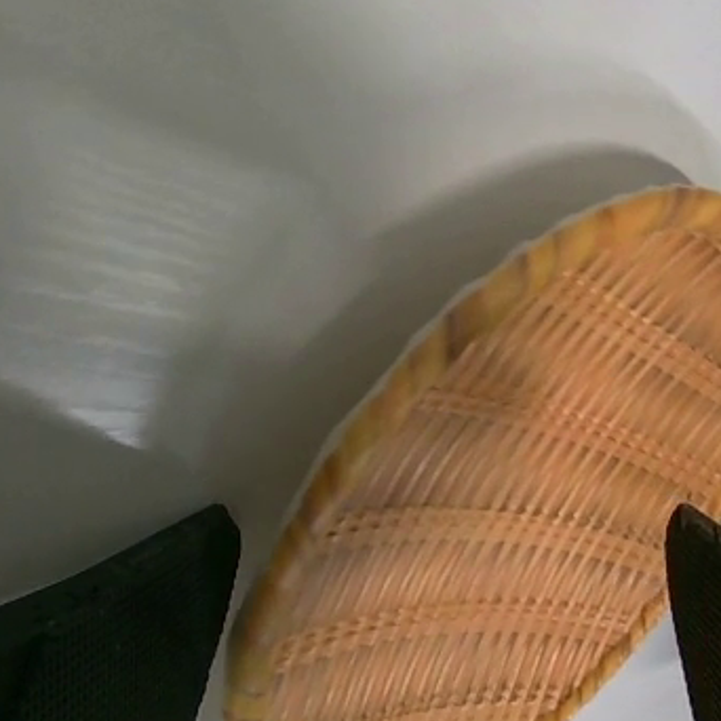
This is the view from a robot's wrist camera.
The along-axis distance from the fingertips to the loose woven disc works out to 0.023 m.
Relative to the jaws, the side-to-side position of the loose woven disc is 0.016 m to the right.
